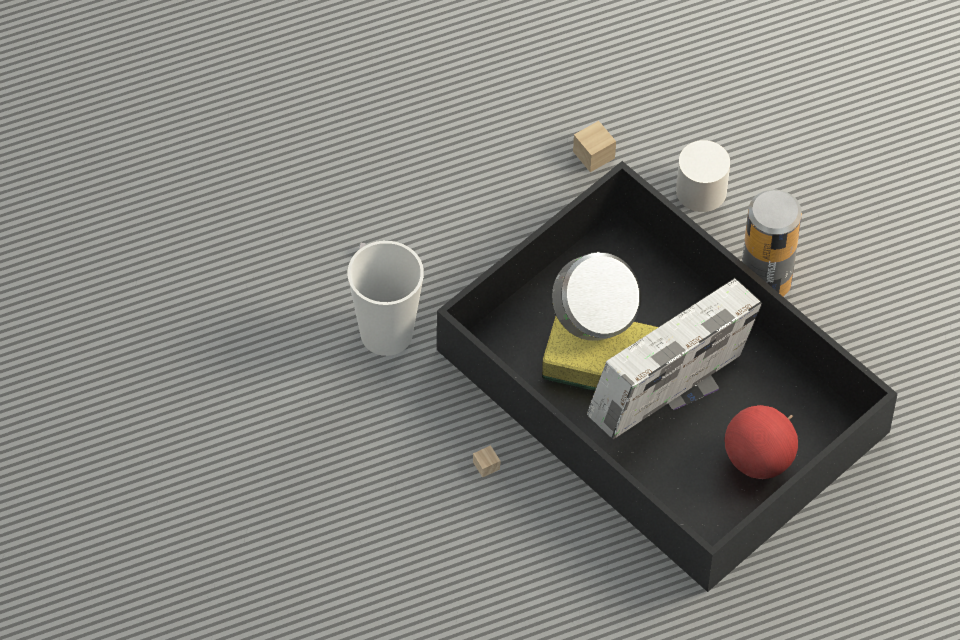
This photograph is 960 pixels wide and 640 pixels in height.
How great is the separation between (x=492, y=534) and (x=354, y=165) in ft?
1.50

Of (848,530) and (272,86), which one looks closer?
(848,530)

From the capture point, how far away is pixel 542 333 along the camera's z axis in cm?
394.2

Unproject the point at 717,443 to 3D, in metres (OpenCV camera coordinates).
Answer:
(0.235, 0.122, 3.877)

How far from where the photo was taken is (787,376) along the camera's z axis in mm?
3919

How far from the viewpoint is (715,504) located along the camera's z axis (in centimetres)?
384.0

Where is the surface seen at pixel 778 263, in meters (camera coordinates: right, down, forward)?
(0.298, -0.056, 3.904)

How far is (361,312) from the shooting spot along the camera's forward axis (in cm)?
386.4

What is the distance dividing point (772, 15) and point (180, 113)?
637 millimetres

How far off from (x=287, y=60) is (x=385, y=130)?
137 mm

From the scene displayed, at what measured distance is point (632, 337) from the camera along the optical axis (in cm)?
389.9

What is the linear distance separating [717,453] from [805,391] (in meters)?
0.12

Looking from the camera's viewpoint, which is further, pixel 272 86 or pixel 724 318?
pixel 272 86

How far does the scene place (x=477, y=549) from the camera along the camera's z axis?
3814mm

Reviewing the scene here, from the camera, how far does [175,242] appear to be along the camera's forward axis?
399.9 centimetres

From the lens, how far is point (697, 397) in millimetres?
3904

